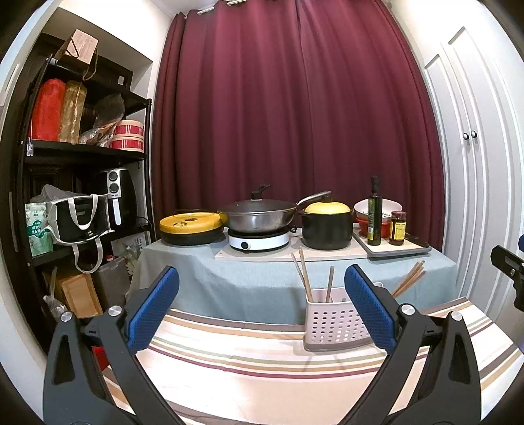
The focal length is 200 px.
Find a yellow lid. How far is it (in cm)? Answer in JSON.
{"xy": [326, 207], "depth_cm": 74.6}
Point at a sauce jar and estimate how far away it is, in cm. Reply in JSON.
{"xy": [397, 230], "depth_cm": 65.6}
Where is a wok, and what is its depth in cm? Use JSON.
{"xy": [257, 214], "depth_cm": 70.4}
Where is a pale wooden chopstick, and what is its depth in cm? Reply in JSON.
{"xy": [304, 270], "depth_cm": 42.9}
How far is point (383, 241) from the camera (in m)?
0.738
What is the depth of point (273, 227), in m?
0.749
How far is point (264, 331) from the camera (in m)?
0.478
